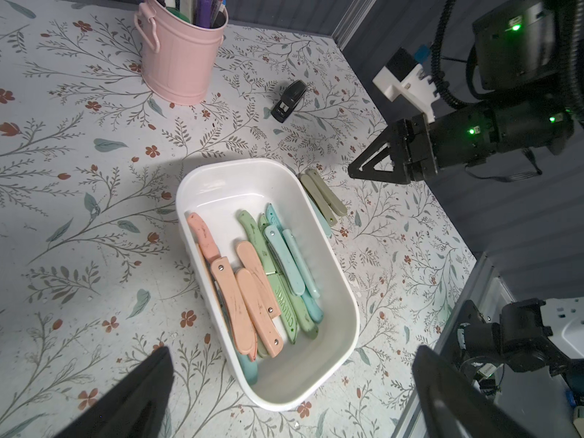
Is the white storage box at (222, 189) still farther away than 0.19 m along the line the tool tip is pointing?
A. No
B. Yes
B
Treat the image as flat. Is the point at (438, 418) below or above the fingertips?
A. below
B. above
A
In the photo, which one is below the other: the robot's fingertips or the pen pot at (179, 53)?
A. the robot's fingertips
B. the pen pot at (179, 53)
A
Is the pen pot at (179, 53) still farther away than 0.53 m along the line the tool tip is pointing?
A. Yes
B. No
B
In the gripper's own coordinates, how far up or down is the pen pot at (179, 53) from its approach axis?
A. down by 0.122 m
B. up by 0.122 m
B
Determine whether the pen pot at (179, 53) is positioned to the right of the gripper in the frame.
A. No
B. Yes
A
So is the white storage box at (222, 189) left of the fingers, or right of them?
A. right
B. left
B
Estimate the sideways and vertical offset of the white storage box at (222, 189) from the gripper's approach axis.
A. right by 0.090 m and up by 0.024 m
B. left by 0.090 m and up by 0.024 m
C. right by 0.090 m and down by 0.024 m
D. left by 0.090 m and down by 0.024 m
D
